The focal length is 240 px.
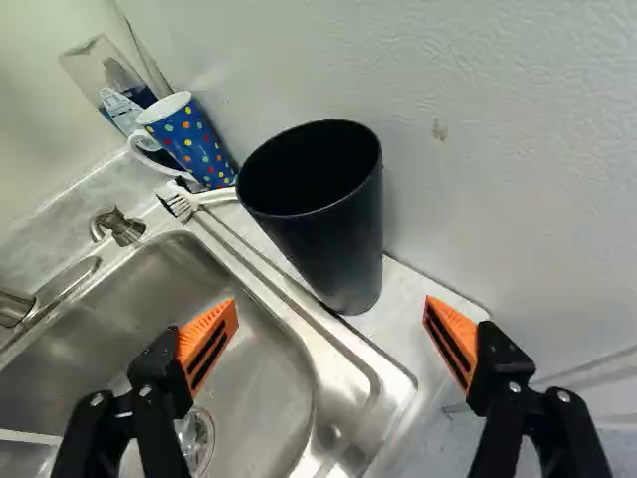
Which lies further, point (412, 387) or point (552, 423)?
point (412, 387)

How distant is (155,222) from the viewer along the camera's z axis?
429 millimetres

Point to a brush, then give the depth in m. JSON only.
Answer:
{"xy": [215, 196], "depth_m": 0.393}

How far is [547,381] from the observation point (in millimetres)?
233

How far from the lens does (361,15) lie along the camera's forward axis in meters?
0.118

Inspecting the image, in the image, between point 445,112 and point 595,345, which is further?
point 595,345

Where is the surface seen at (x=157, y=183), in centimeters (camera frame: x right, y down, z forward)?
(-35.1, -13.5, 48.1)

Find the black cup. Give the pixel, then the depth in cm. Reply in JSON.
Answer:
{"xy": [328, 233], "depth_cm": 12.7}

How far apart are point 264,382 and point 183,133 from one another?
43.0 centimetres

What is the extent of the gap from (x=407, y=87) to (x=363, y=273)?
0.394 ft

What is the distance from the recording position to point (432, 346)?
8.73 inches

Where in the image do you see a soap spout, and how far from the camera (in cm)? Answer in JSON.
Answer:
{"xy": [116, 227], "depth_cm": 39.2}

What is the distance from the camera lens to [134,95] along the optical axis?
1.175 feet

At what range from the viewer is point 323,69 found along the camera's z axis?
0.159 metres

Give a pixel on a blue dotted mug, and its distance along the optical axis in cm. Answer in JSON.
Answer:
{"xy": [190, 141], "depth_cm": 35.9}

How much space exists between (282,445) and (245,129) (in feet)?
1.556

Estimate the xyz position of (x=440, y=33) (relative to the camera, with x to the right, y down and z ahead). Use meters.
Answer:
(0.049, -0.095, 0.101)

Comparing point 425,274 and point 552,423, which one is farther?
point 425,274

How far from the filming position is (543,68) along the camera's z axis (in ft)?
0.282

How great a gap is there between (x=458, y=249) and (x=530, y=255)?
0.048 m

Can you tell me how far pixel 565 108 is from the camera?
89mm
